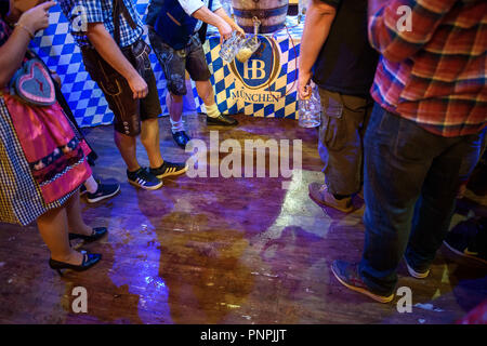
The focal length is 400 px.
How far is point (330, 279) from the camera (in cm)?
191.4
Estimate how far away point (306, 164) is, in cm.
266.7
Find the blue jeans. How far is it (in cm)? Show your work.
Location: (406, 195)
Opposite edges: (389, 292), (417, 125)
Span in the image = sqrt((417 - 389)^2 + (292 - 125)^2) = 169 px
Actual span ≈ 66.1 cm
Depth = focal length * actual span / span in the image = 400 * 66.1 / 169 = 156.4 cm
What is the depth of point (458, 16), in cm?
124.2
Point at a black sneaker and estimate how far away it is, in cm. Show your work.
Location: (169, 170)
Opposite edges: (150, 172), (186, 167)
Span in the image = sqrt((186 - 150)^2 + (172 - 167)^2) = 36 px
Actual span ≈ 23.9 cm
Depth = focal length * actual span / span in the image = 400 * 23.9 / 36 = 265.6 cm
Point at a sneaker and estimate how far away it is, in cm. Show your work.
Location: (355, 280)
Opposite edges: (331, 264), (387, 302)
Span in the image = sqrt((387 - 331)^2 + (302 - 264)^2) = 68 px
Actual span ≈ 31.8 cm
Depth = focal length * actual span / span in the image = 400 * 31.8 / 68 = 187.1 cm
